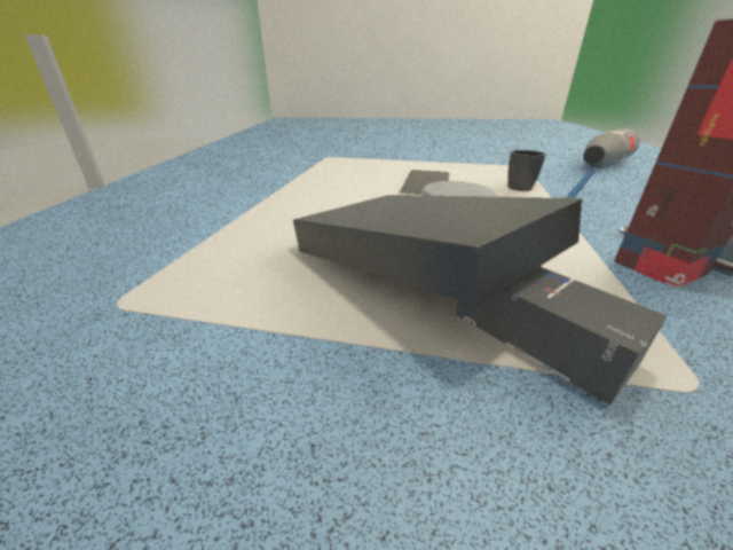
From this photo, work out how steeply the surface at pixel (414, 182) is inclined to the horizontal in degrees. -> 0
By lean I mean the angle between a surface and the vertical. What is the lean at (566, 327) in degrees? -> 1
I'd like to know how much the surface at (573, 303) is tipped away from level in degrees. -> 0
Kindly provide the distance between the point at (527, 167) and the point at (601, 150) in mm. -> 206
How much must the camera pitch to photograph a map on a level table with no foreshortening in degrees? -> 59
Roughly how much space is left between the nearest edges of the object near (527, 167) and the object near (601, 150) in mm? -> 162
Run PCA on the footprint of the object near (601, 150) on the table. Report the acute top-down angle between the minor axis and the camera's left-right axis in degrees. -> 48
